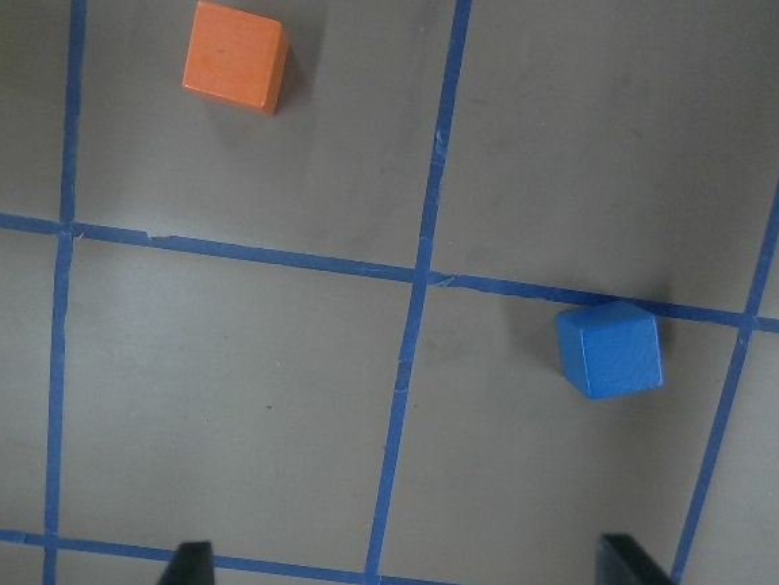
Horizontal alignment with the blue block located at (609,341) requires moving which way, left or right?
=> I'm going with right.
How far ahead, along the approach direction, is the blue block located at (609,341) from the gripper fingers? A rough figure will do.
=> 0.24 metres more.
